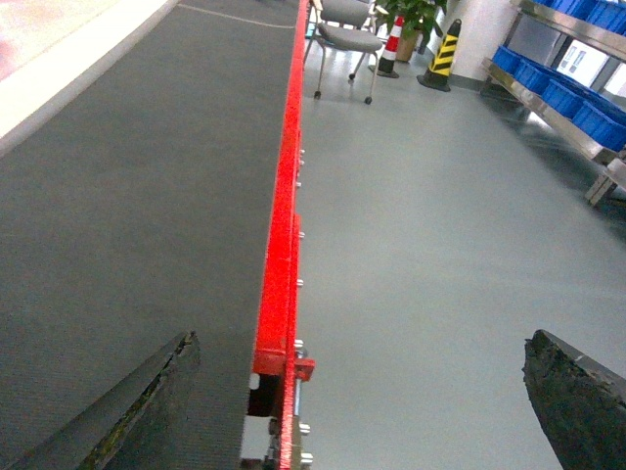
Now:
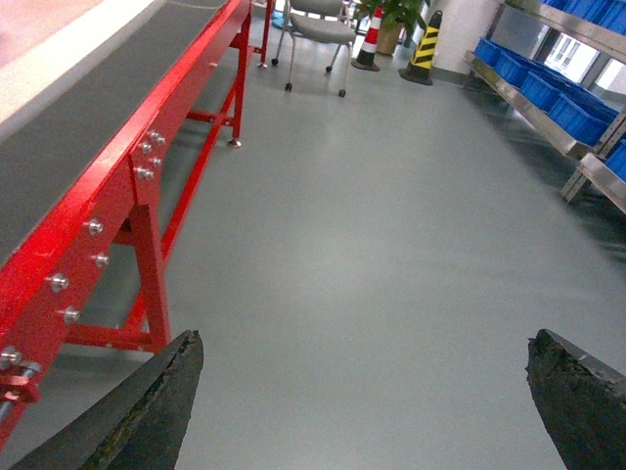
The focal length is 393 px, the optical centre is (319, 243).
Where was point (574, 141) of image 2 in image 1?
[600, 147]
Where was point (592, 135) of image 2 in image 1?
[617, 141]
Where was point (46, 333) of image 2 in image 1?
hidden
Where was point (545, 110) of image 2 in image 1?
[568, 116]
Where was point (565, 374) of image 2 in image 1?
on the gripper
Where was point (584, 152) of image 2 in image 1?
[609, 157]
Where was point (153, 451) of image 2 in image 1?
on the gripper
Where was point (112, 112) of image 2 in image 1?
[266, 131]
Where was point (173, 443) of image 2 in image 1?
on the gripper
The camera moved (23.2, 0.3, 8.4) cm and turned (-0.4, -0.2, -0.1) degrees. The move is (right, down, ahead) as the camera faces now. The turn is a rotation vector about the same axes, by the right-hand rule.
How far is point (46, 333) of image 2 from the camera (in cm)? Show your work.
Same point in image 1: hidden, so can't triangulate
Depth by eye: about 38.1 cm
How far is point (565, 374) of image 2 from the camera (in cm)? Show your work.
Same point in image 1: it moves with the camera, so can't triangulate
Depth by eye: about 8.1 cm
